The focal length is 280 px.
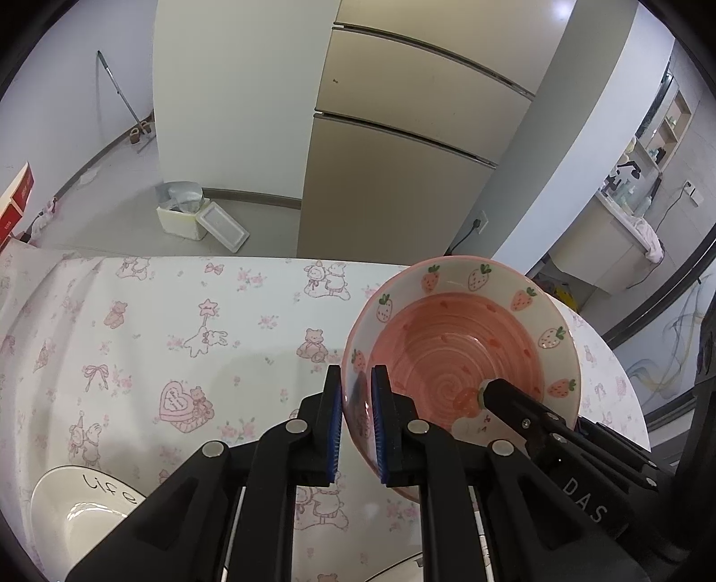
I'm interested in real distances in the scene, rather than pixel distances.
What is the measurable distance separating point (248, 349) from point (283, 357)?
0.029 m

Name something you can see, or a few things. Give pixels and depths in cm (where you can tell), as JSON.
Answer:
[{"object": "beige fridge", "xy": [403, 157], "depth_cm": 65.9}, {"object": "white plate", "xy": [81, 506]}, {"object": "table", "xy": [224, 314], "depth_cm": 21.3}]

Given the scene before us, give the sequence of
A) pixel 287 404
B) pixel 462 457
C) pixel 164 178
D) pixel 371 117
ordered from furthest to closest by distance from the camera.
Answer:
pixel 164 178
pixel 371 117
pixel 287 404
pixel 462 457

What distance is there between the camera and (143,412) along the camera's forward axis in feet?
0.482

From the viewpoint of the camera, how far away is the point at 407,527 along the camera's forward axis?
14.9 centimetres

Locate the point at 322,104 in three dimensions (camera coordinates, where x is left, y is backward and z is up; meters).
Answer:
(0.088, -0.547, 0.491)

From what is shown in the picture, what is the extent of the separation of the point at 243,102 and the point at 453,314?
4.382ft

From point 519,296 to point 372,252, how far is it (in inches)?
33.85

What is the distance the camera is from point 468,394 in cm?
15.2

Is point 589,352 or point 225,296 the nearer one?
point 225,296

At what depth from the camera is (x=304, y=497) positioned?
0.150 meters

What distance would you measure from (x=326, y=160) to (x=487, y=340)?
693mm

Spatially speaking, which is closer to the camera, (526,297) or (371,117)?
(526,297)

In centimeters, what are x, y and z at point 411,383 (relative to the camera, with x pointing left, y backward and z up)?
(-3.1, -15.1, -4.7)

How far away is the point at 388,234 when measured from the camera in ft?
2.941

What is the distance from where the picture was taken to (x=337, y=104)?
21.51 inches

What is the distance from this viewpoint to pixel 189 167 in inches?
46.63

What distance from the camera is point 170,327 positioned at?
0.191 m
